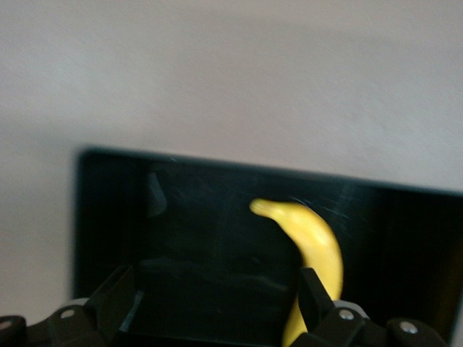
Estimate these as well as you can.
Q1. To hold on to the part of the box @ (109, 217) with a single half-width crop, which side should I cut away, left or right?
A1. right

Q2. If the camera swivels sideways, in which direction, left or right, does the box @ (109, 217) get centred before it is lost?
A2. left

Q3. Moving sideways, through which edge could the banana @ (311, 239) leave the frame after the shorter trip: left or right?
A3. right

